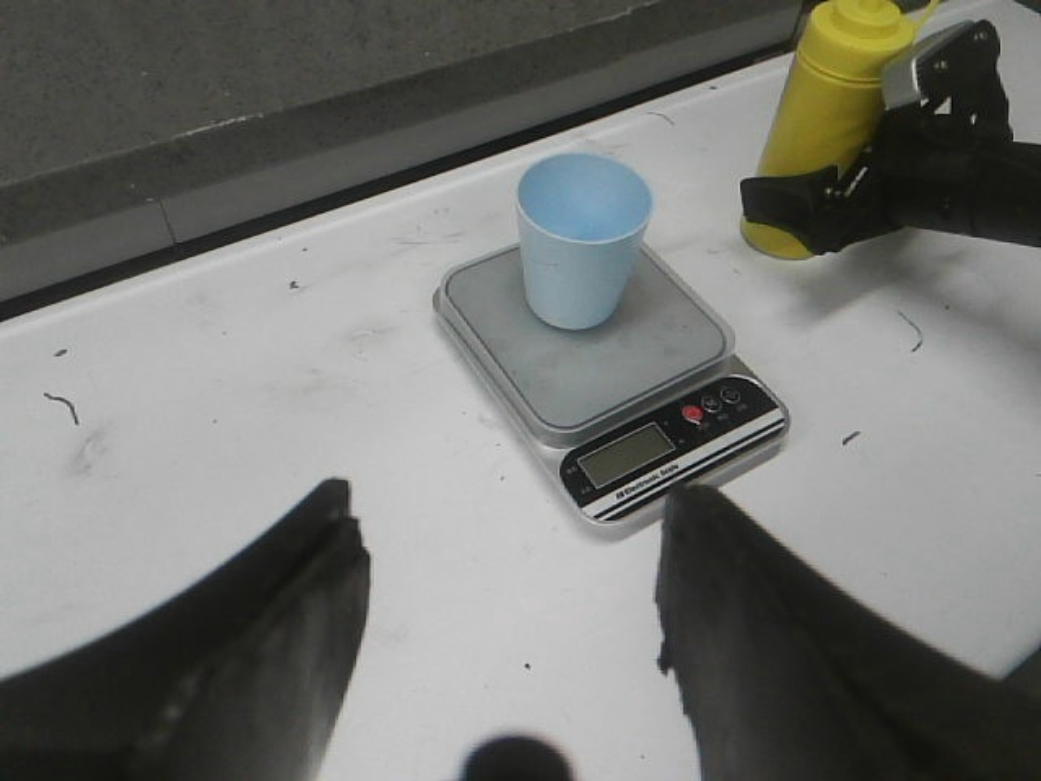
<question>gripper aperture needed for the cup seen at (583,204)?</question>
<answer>64 millimeters</answer>
